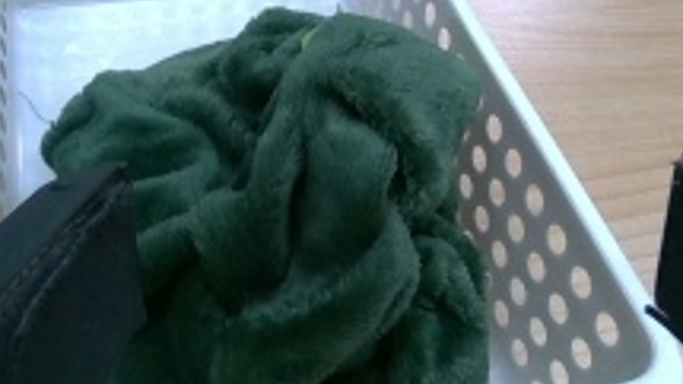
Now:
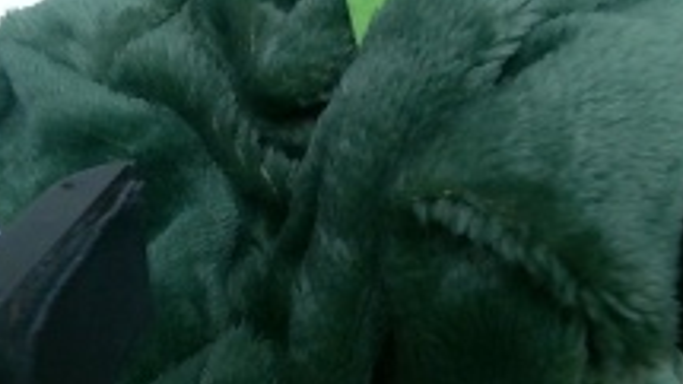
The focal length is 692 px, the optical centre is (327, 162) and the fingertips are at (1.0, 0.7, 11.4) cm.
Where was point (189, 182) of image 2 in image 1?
[193, 156]
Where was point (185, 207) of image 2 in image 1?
[188, 166]
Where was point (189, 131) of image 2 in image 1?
[199, 132]
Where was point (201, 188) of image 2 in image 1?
[200, 158]
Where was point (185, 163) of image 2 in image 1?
[193, 147]
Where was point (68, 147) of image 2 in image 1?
[129, 129]
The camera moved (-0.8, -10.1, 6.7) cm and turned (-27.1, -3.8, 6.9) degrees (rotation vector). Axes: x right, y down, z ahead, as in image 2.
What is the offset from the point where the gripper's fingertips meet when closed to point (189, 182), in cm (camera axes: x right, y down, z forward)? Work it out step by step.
Match in image 1: (193, 156)
Lens distortion: small
With the camera's turn undone = (193, 156) rotated by (27.1, 3.8, -6.9) degrees = (206, -180)
Parallax in y = -180 - 182 = -362 px
Pixels from centre = -180 - 162 = -342 px
Depth = (focal length * move down - pixels from centre * move ahead) / parallax = (692 * (-10.1) - (-342) * 6.7) / (-362) = (-6989.2 - (-2291.4)) / (-362) = -4697.8 / (-362) = 13.0 cm
Right of the camera = (x - centre x) * depth / focal length = (189 - 327) * 13.0 / 692 = -2.6 cm
Down from the camera = (y - centre y) * depth / focal length = (182 - 162) * 13.0 / 692 = 0.4 cm
From the fingertips = (right, down, depth) - fingertips = (-2.6, 0.4, 13.0) - (1.0, 0.7, 11.4) = (-3.6, -0.3, 1.6) cm
Between the fingers? no
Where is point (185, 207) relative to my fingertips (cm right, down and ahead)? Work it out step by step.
Match in image 1: (188, 166)
Lens distortion: small
With the camera's turn undone = (188, 166) rotated by (27.1, 3.8, -6.9) degrees = (203, -167)
Parallax in y = -167 - 207 = -374 px
Pixels from centre = -167 - 162 = -329 px
Depth = (focal length * move down - pixels from centre * move ahead) / parallax = (692 * (-10.1) - (-329) * 6.7) / (-374) = (-6989.2 - (-2204.3)) / (-374) = -4784.9 / (-374) = 12.8 cm
Right of the camera = (x - centre x) * depth / focal length = (185 - 327) * 12.8 / 692 = -2.6 cm
Down from the camera = (y - centre y) * depth / focal length = (207 - 162) * 12.8 / 692 = 0.8 cm
From the fingertips = (right, down, depth) - fingertips = (-2.6, 0.8, 12.8) - (1.0, 0.7, 11.4) = (-3.6, 0.1, 1.4) cm
Between the fingers? maybe
